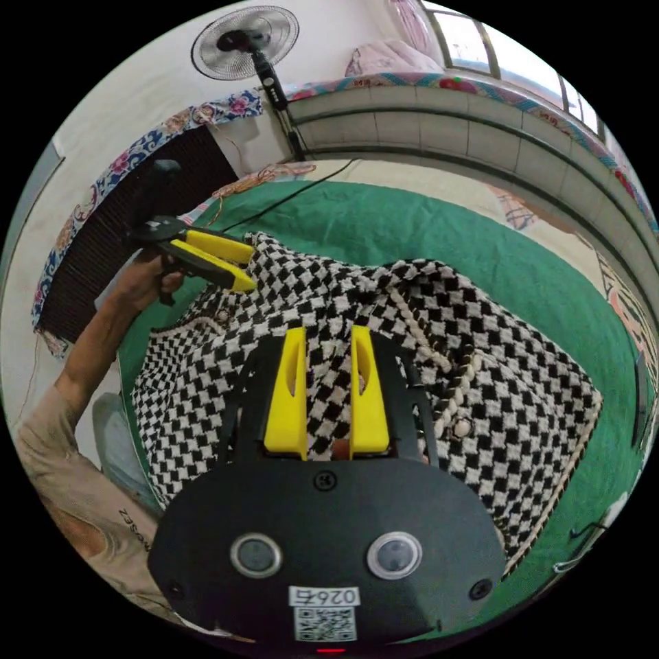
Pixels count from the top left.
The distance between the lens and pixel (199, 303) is 0.343 metres.
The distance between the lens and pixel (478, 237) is 0.243 metres.
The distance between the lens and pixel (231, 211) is 0.539 metres.
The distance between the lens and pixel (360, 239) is 0.312 metres.
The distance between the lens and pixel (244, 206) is 0.512 metres.
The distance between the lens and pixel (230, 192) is 0.617 metres.
